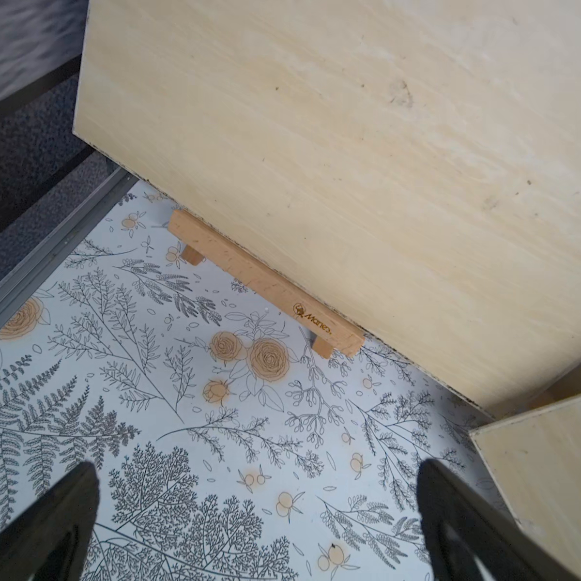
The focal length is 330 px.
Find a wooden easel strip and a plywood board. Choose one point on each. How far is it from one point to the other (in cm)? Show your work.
Wooden easel strip: pixel (341, 333), depth ≈ 26.6 cm
Plywood board: pixel (457, 160), depth ≈ 21.0 cm
Offset across the image ≈ 12.7 cm
Depth offset = 26.6 − 21.0 = 5.6 cm
Distance = √(offset across the image² + depth offset²) = √(12.7² + 5.6²) = 13.9 cm
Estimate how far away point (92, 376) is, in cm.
25.8
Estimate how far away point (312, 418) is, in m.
0.281
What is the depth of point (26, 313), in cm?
27.2
